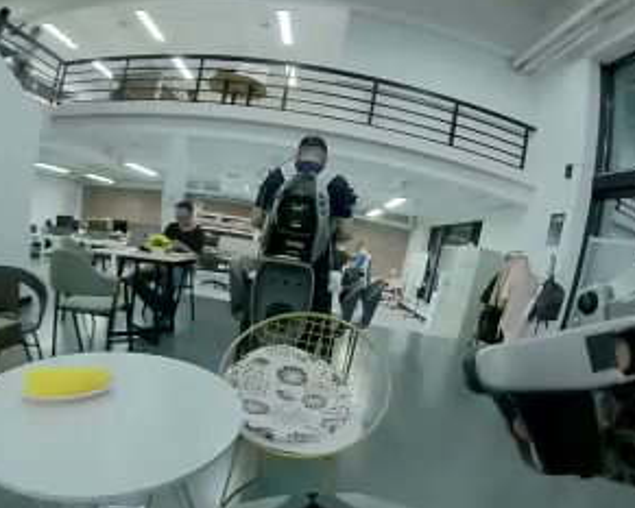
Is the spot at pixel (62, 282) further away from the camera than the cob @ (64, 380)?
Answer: yep
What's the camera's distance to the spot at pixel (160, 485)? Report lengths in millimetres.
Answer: Depth: 311 mm.
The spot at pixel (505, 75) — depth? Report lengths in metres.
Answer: Roughly 4.86 m from the viewpoint.
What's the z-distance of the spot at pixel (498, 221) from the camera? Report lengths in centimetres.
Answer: It's roughly 537 cm from the lens.
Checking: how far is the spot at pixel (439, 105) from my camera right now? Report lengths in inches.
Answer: About 191 in.
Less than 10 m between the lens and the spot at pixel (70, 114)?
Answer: yep
